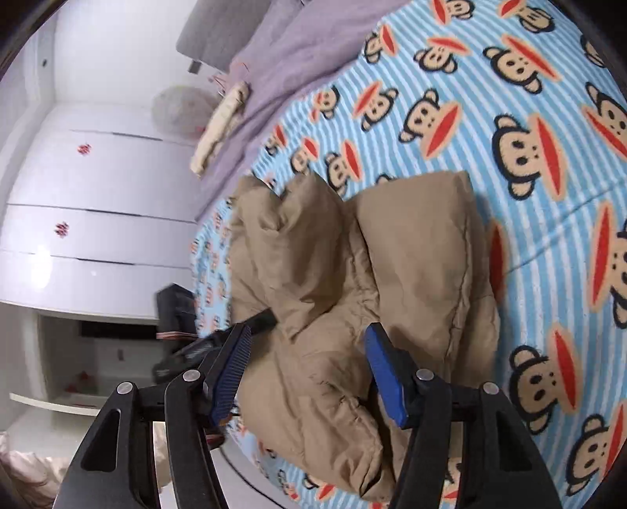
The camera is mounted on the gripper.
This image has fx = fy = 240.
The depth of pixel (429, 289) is 0.111 m.
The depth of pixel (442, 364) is 0.103 m.
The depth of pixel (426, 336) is 0.109 m.
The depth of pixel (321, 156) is 0.320 m.
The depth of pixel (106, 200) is 1.274 m.
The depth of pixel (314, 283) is 0.153 m.
